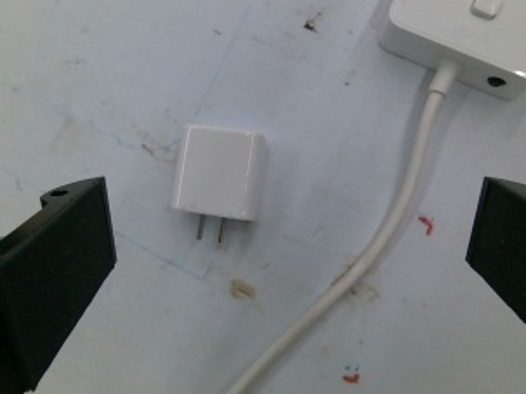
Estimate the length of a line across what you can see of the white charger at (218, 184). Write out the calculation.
True size ≈ 4.8 cm
Edge pixels: (176, 178), (260, 190)
Size in the image = √((260 - 176)² + (190 - 178)²) = 85 px
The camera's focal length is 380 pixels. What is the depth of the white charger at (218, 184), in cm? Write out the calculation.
Depth = focal length × true size / size in the image = 380 × 4.8 / 85 = 21.5 cm
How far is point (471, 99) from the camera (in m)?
0.212
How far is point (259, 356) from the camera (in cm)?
22.0
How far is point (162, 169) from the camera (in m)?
0.237
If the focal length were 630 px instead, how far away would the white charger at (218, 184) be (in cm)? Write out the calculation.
Depth = focal length × true size / size in the image = 630 × 4.8 / 85 = 35.6 cm
